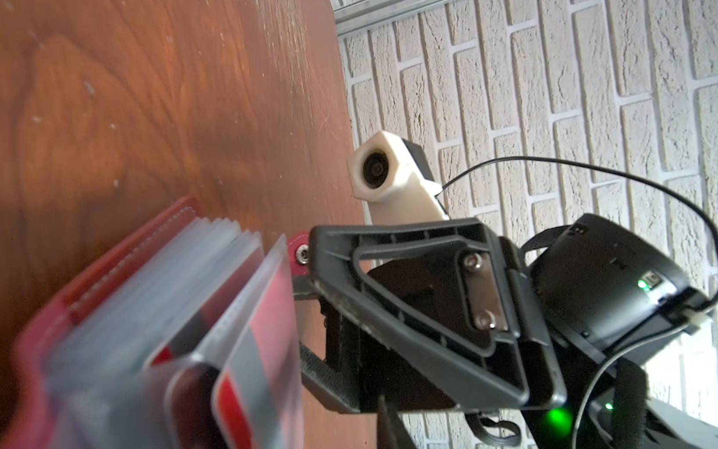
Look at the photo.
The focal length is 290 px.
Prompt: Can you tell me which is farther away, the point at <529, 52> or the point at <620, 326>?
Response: point at <529, 52>

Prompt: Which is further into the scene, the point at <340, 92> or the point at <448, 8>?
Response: point at <448, 8>

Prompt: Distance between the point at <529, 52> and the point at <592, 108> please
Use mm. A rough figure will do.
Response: 135

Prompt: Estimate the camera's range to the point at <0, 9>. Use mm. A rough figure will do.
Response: 58

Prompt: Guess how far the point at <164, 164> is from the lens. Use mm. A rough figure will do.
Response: 94

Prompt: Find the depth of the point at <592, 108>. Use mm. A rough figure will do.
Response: 532

